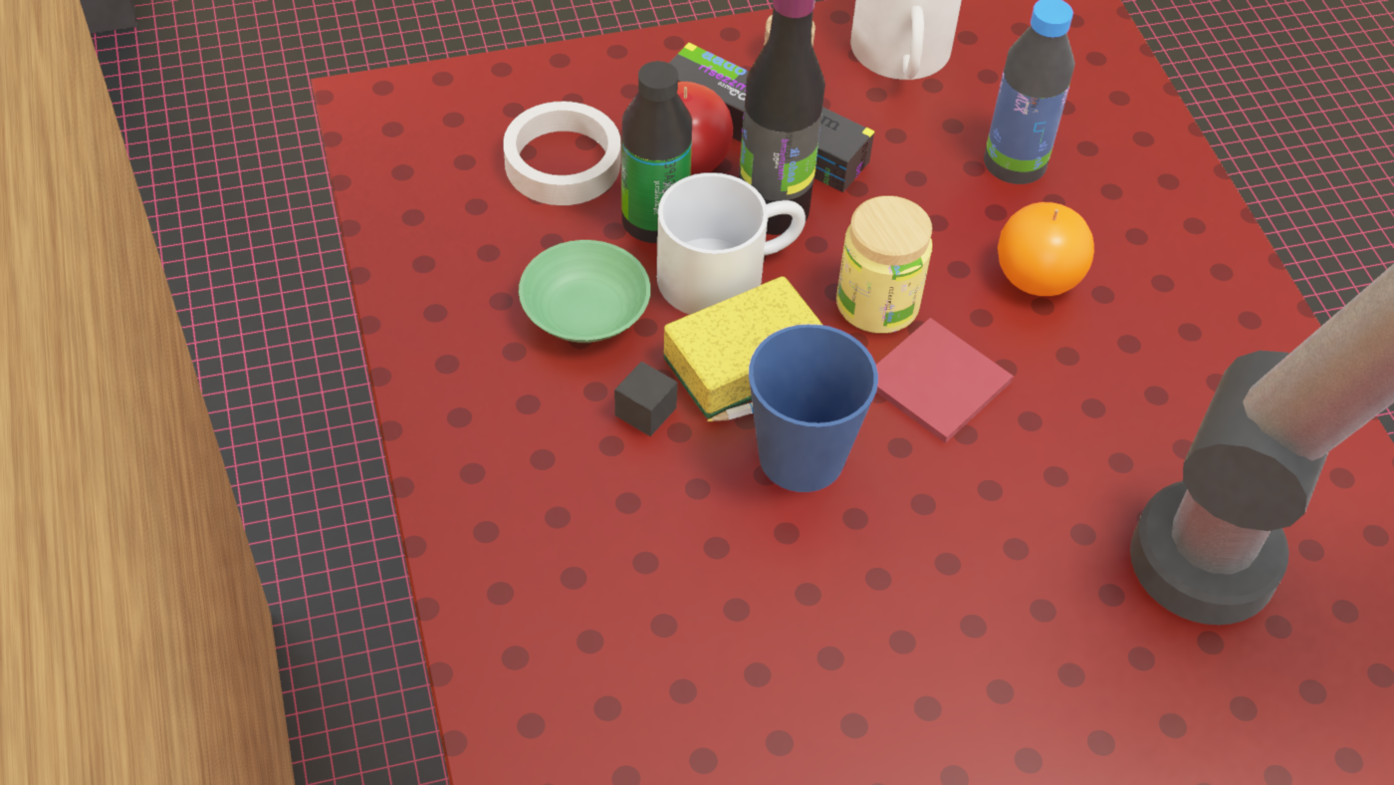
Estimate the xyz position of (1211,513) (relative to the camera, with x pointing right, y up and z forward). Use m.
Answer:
(0.333, -0.078, 1.141)

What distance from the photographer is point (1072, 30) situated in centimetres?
159.1

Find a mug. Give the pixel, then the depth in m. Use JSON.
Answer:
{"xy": [716, 226], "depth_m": 1.406}

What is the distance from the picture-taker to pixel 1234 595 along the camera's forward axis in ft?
3.922

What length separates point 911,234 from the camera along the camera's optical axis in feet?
4.281

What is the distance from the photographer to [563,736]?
1.153m

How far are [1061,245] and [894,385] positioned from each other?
169 millimetres

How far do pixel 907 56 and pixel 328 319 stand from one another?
1.189 meters

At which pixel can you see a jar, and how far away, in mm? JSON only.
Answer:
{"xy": [884, 264], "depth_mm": 1303}

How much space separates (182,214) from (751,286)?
1457 millimetres

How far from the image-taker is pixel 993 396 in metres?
1.331

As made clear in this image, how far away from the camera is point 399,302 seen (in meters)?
1.371

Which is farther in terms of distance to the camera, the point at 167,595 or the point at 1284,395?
the point at 167,595

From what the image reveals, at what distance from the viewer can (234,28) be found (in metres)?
2.820

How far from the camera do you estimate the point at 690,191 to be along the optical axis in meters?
1.369

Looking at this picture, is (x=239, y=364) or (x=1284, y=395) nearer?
(x=1284, y=395)

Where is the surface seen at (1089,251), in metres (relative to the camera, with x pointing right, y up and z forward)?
(0.303, 0.109, 1.362)

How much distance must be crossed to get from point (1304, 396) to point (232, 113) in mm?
2019

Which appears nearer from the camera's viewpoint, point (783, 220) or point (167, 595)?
point (167, 595)
